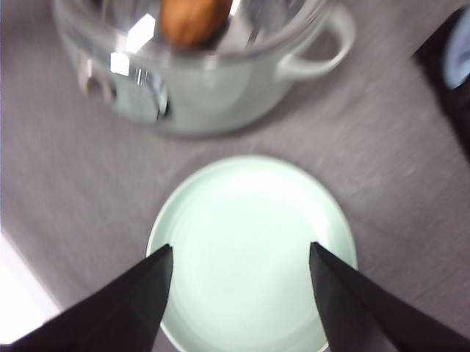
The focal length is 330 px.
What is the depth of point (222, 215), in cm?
34.5
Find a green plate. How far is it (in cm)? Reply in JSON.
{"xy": [240, 223], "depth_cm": 34.6}
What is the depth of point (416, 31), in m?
0.45
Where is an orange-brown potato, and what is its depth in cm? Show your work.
Position in the image: (189, 22)
Edge pixels: (160, 23), (223, 23)
Apparent span = 223 - 160 = 63 px
True span ≈ 6.3 cm
Distance from the camera = focal length · true span / apparent span = 330 · 6.3 / 63 = 33.0 cm
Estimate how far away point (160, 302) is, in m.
0.11
